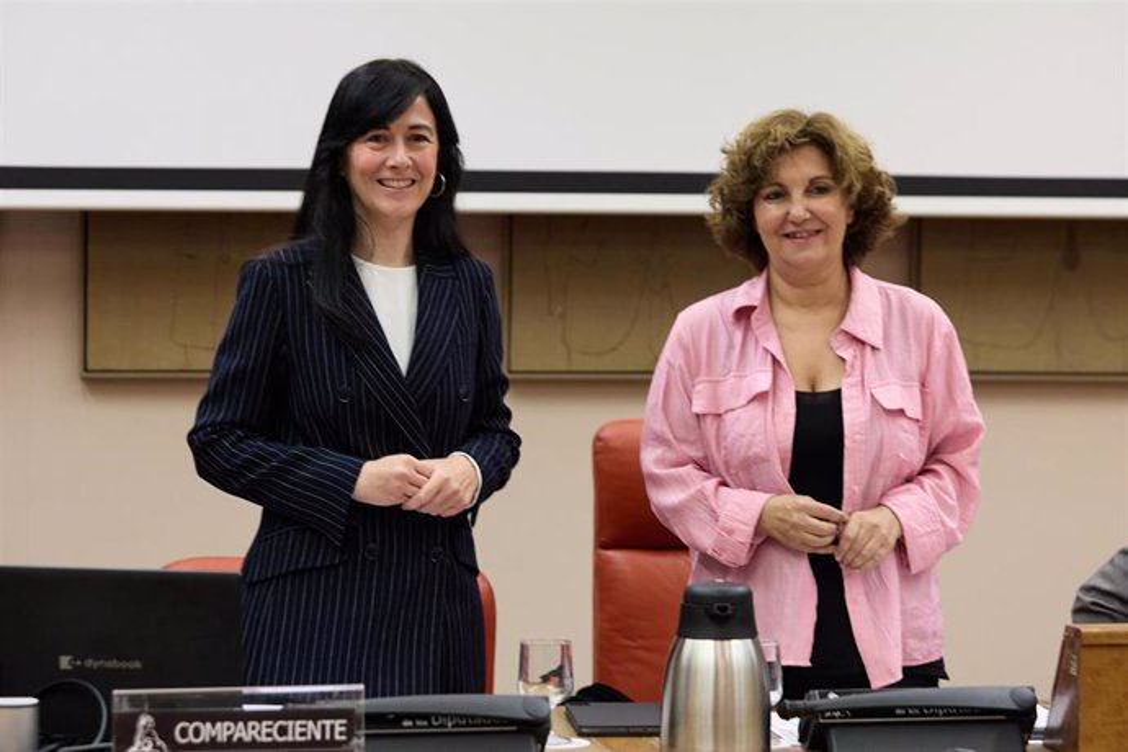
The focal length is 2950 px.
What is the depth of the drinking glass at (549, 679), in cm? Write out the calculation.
Opposite edges: (552, 639), (552, 711)
Real size ~ 9.0 cm
Size in the image = 711 - 639 = 72 px
Depth = focal length * real size / size in the image = 2950 * 9.0 / 72 = 368.8 cm
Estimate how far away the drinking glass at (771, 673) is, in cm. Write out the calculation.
Opposite edges: (766, 640), (776, 705)
Real size ~ 7.9 cm
Size in the image = sqrt((776 - 766)**2 + (705 - 640)**2) = 66 px
Depth = focal length * real size / size in the image = 2950 * 7.9 / 66 = 353.1 cm
